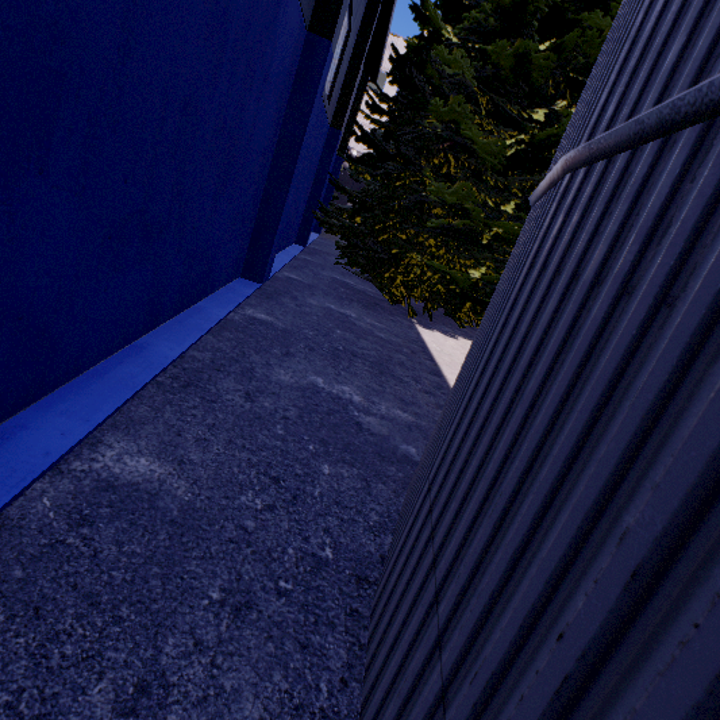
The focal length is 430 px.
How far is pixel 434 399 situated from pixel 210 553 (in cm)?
455

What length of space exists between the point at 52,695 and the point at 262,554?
1215 millimetres

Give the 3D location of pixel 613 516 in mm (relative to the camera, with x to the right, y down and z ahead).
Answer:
(517, 317, 889)

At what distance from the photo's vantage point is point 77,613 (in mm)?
2184

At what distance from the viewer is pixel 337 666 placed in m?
2.39

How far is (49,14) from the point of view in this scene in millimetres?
2253

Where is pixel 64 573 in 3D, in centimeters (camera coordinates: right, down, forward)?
(-155, 111, 234)

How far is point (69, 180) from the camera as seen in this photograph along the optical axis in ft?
9.47

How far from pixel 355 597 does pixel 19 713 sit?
5.54ft

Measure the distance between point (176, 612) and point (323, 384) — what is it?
3633mm

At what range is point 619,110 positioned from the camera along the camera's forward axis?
1625mm

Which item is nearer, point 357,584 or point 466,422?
point 466,422

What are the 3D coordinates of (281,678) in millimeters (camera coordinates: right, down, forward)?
(-389, 1583, 2234)

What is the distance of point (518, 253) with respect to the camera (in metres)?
2.85

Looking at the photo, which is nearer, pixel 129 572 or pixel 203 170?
pixel 129 572

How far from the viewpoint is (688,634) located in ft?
2.24

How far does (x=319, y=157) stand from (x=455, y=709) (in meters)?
18.9

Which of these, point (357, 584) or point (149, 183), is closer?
point (357, 584)

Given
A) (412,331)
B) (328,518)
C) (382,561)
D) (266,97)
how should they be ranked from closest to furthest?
1. (382,561)
2. (328,518)
3. (266,97)
4. (412,331)

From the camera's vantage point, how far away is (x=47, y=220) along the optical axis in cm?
282

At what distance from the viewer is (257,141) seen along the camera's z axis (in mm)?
7224

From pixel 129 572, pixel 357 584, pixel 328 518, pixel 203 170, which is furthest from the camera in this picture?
pixel 203 170

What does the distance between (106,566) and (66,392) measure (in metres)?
1.84
